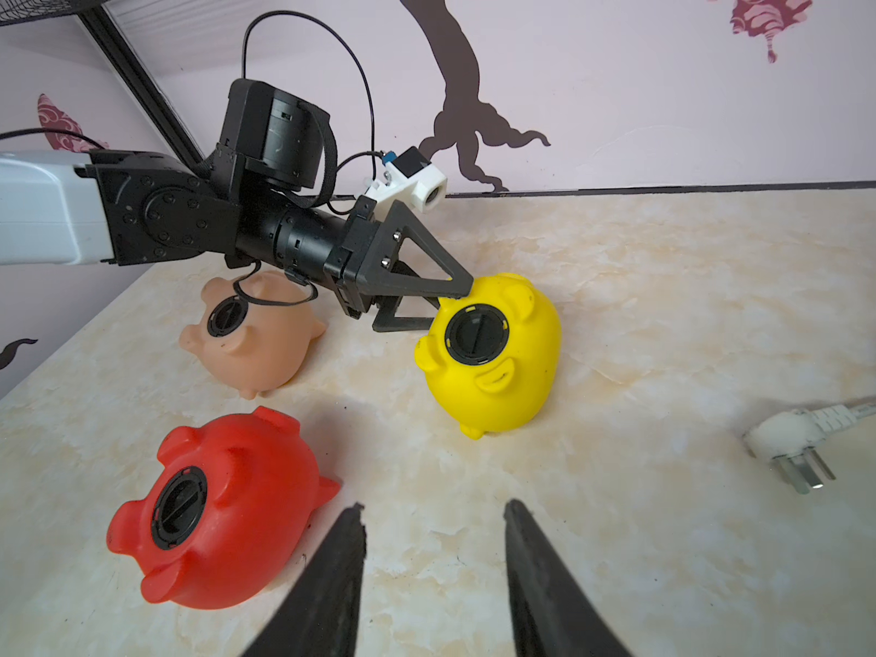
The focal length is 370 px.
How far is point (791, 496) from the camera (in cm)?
23.5
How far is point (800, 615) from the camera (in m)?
0.201
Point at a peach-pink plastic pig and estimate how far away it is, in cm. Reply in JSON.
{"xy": [254, 357], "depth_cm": 33.9}
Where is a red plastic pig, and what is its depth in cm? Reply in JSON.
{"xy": [210, 535], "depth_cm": 21.6}
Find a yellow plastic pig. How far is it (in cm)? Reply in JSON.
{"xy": [487, 352], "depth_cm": 25.6}
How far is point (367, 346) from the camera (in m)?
0.415
